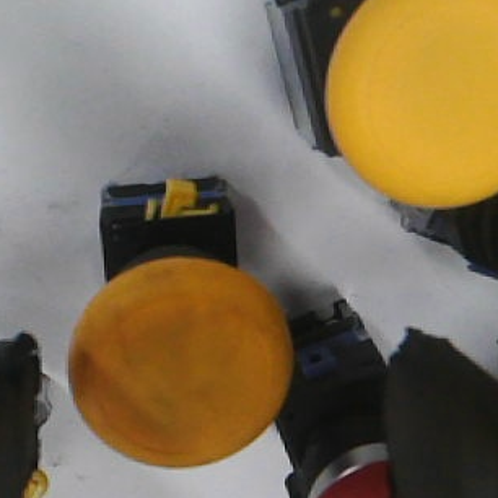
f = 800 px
Q: Hooking the yellow-topped button @ (448, 74) and towing it rightward across the picture would take it which way, away from the centre or toward the centre? Answer in JSON.
A: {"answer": "away from the centre"}
Q: From this camera angle, which side of the yellow-topped button @ (448, 74) should you search to find the yellow button @ (179, 349): right or left? Answer in JSON.
A: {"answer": "left"}
Q: In top-left-origin pixel coordinates, is the y of the yellow-topped button @ (448, 74) minus the y of the yellow button @ (179, 349) positive or negative? Answer in JSON.
A: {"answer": "negative"}
